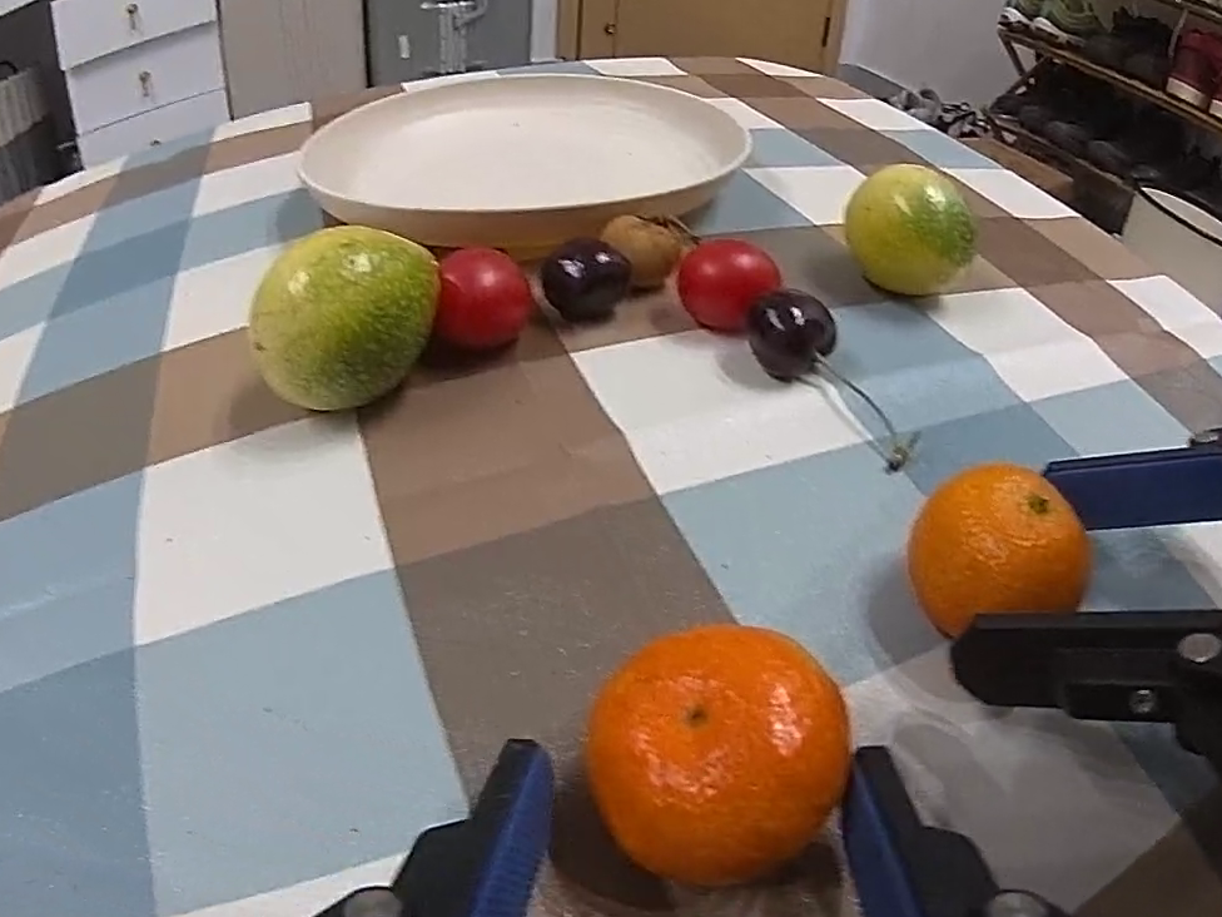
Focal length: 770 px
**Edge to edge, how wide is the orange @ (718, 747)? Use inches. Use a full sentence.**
The real-world width of the orange @ (718, 747) is close to 1.6 in.

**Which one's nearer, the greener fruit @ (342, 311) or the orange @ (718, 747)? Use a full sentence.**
The greener fruit @ (342, 311) and the orange @ (718, 747) differ in depth, and the closer of them is the orange.

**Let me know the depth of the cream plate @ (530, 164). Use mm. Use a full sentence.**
The cream plate @ (530, 164) appears at a camera distance of 313 mm.

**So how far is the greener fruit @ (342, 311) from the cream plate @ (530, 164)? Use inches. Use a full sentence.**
A straight line from the greener fruit @ (342, 311) to the cream plate @ (530, 164) would be 7.5 in long.

